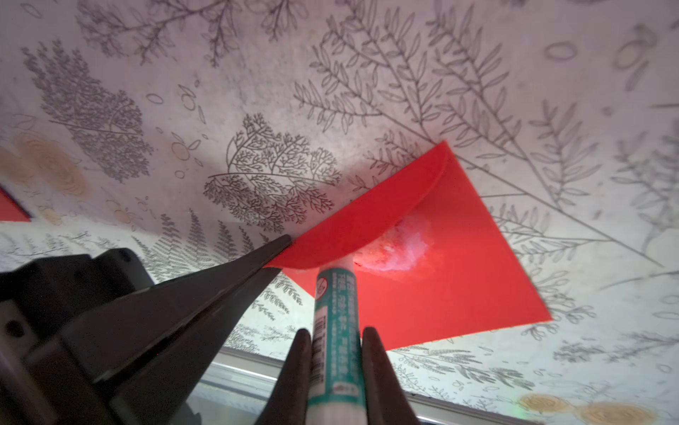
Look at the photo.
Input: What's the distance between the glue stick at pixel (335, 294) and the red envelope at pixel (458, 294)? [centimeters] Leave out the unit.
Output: 6.4
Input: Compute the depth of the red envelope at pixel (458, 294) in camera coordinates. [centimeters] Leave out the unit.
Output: 11.2
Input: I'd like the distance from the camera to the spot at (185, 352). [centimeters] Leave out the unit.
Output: 8.1
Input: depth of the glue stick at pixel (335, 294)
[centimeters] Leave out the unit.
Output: 8.7
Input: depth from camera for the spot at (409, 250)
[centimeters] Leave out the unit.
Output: 10.3
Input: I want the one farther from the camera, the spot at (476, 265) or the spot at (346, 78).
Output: spot at (476, 265)
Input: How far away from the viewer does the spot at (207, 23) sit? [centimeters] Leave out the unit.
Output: 7.2
